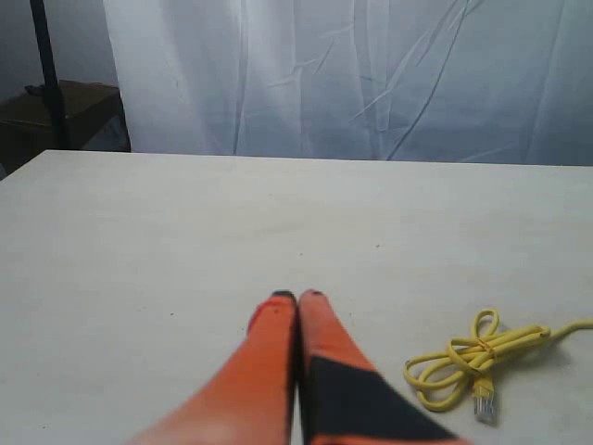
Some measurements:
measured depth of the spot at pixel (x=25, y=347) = 365 millimetres
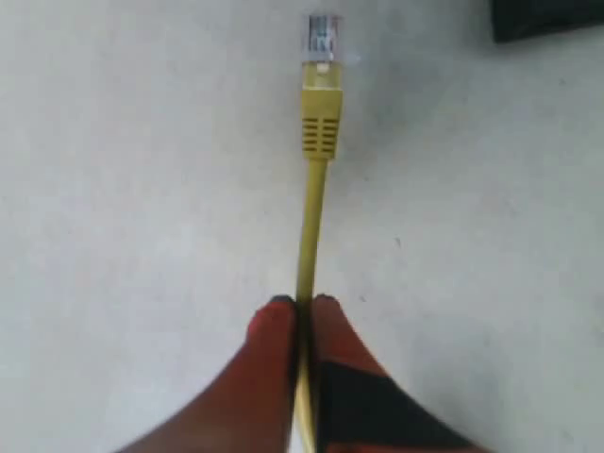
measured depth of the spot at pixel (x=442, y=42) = 156 millimetres
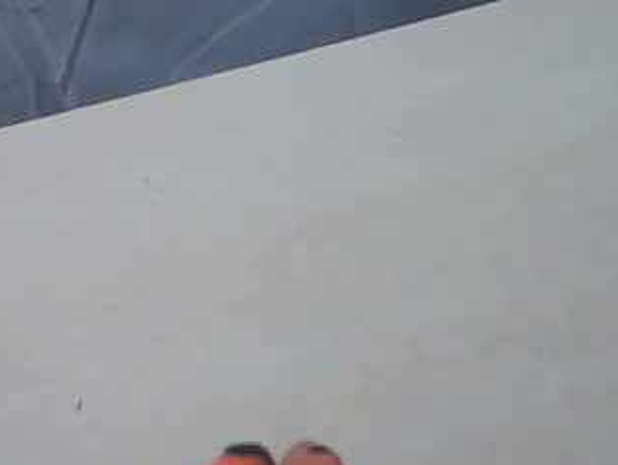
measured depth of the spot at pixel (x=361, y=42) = 681 millimetres
